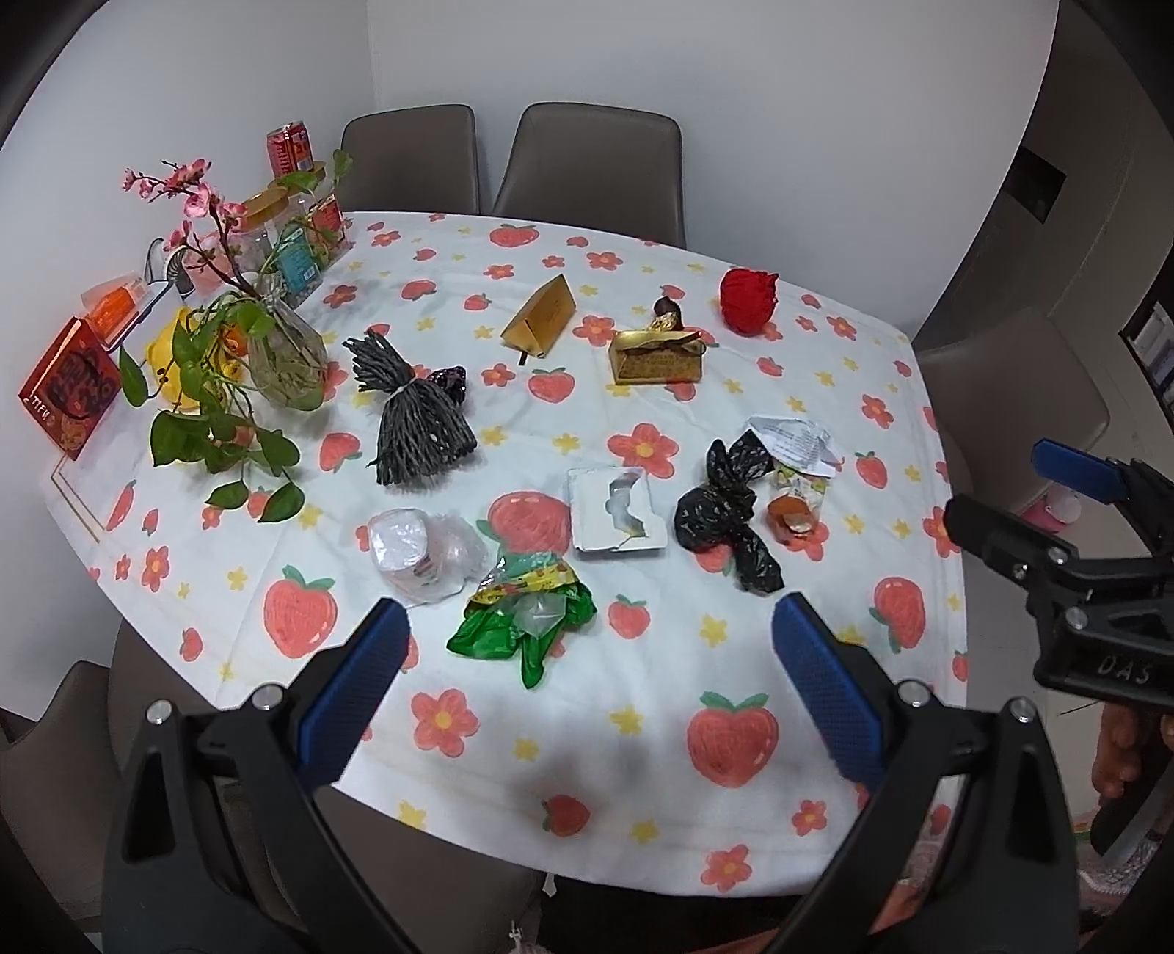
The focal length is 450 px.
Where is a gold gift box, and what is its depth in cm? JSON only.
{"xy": [642, 356], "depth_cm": 46.7}
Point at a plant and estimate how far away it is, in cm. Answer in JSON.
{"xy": [226, 435], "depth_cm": 34.4}
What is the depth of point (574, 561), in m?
0.375
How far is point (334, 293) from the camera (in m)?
0.558
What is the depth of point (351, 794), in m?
0.249
